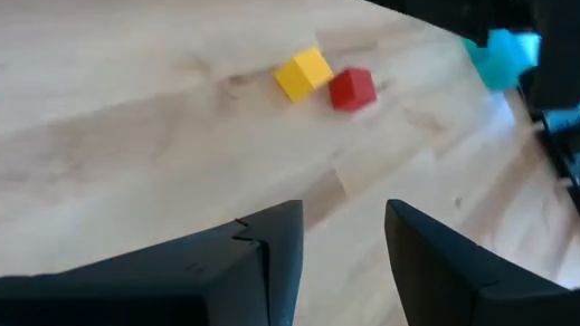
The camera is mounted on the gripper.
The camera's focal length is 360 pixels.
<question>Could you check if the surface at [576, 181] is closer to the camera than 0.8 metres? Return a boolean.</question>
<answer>true</answer>
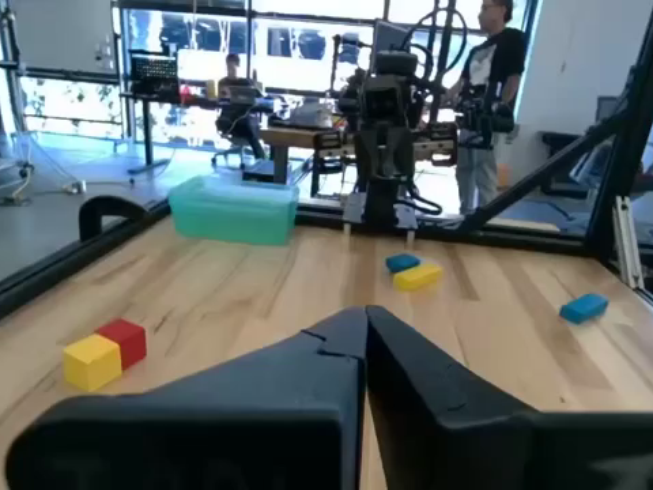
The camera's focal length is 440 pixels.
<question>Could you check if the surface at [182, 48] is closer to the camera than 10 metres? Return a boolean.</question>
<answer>true</answer>
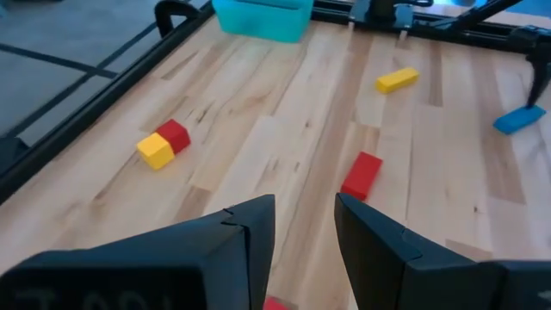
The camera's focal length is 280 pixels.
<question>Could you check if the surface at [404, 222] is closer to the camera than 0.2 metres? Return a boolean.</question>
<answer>false</answer>
